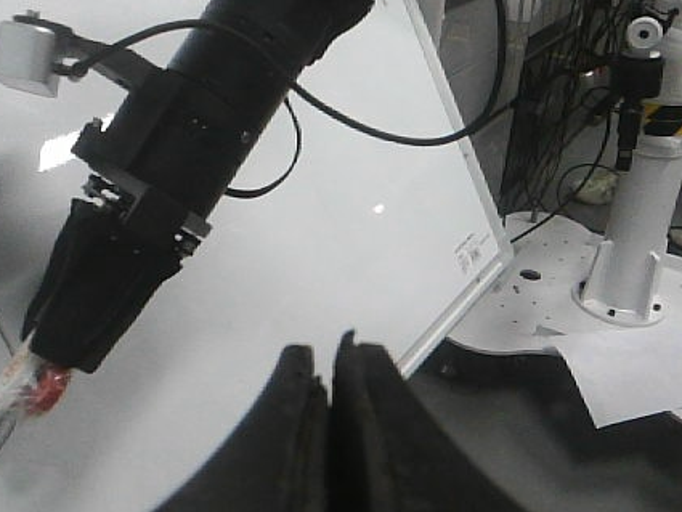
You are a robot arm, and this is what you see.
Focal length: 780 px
**Question:** Report the point-to-point distance between the spot at (170, 116) and the spot at (554, 461). (Unit: centimeters)
**Answer:** about 152.2 centimeters

**Question:** Please determine whether the spot at (554, 461) is closer to the camera than the spot at (63, 90). Write 1 for yes and 0 for no.
**Answer:** 0

**Question:** Camera-to-spot at (56, 369) range (centimeters)?
**Answer:** about 37.5 centimeters

**Question:** I want to know how far the spot at (56, 369) is from the spot at (105, 374). (Unit: centimeters)
**Answer:** about 7.6 centimeters

**Question:** The spot at (170, 116) or the spot at (105, 374): which one is farther away from the camera?
**Answer:** the spot at (105, 374)

**Question:** Distance of the spot at (109, 177) from the lens (centimeters)?
**Answer:** about 35.3 centimeters

**Question:** Find the distance between the spot at (267, 341) and the camera. (Unit: centimeters)
**Answer:** about 54.7 centimeters

